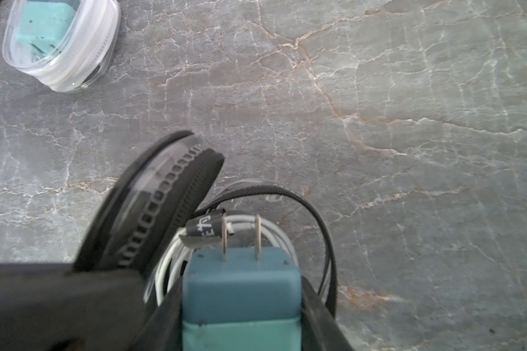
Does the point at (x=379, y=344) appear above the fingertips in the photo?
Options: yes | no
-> no
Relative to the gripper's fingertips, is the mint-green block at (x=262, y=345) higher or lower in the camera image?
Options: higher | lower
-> lower
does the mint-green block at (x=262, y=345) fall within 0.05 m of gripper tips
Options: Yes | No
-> Yes
